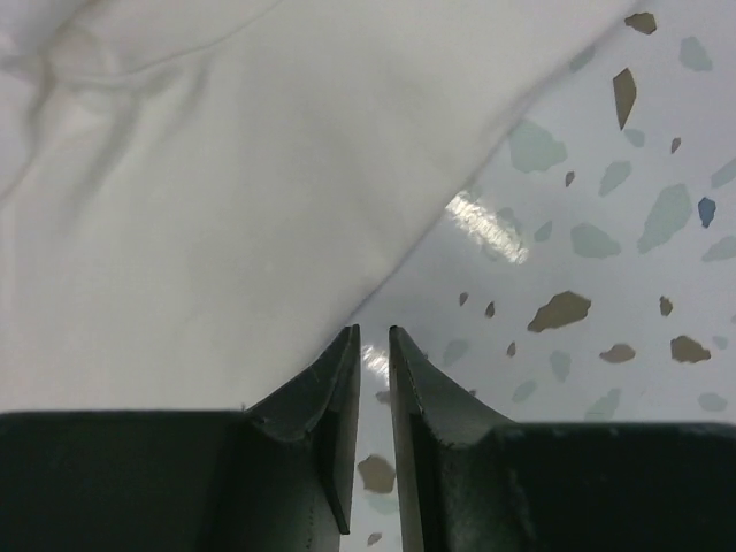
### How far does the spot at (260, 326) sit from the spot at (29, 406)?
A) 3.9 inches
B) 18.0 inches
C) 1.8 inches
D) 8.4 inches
A

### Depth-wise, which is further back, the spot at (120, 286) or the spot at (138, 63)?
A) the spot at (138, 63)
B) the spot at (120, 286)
B

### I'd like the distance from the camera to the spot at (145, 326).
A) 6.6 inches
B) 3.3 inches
A

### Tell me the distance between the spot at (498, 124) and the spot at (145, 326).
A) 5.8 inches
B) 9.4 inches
A

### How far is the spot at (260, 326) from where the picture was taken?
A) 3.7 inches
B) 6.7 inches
B

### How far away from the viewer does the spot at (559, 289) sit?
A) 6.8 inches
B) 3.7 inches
A

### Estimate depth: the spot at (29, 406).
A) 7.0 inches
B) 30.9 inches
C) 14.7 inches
A

